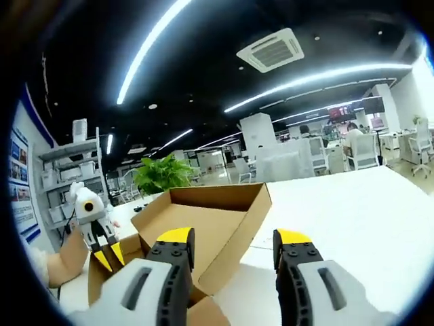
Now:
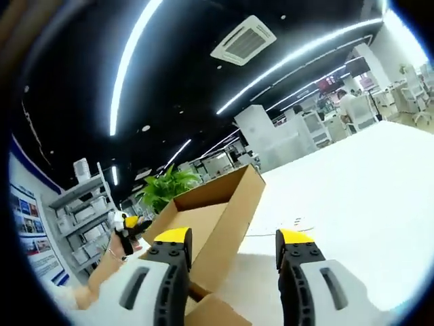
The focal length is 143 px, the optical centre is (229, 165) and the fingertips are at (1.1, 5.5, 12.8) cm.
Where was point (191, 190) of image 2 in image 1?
[191, 187]
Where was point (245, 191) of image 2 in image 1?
[255, 208]
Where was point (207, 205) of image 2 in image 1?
[208, 207]
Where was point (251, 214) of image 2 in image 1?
[255, 230]
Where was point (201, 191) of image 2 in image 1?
[202, 192]
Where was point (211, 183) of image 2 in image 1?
[217, 188]
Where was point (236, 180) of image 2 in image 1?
[247, 195]
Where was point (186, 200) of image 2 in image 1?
[184, 195]
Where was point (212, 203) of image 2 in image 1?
[213, 206]
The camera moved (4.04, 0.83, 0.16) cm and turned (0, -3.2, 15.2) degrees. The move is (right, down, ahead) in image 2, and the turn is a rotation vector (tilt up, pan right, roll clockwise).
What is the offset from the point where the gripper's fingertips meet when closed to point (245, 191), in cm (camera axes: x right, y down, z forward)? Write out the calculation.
In image 1: (255, 208)
Lens distortion: too large to triangulate
Estimated depth ≈ 16.3 cm
Right of the camera = (x - centre x) · depth / focal length = (245 - 229) · 16.3 / 143 = 1.8 cm
Down from the camera = (y - centre y) · depth / focal length = (191 - 165) · 16.3 / 143 = 3.0 cm
From the fingertips = (right, down, depth) - fingertips = (1.8, 3.0, 16.3) - (1.1, 5.5, 12.8) = (0.7, -2.5, 3.5) cm
Between the fingers? no
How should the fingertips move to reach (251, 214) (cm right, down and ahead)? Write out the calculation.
In image 1: (255, 230)
Lens distortion: too large to triangulate
Estimated depth ≈ 15.7 cm
Right of the camera ≈ 2.5 cm
Down from the camera ≈ 5.6 cm
From the fingertips = (right, down, depth) - fingertips = (2.5, 5.6, 15.7) - (1.1, 5.5, 12.8) = (1.4, 0.1, 2.9) cm
Between the fingers? no
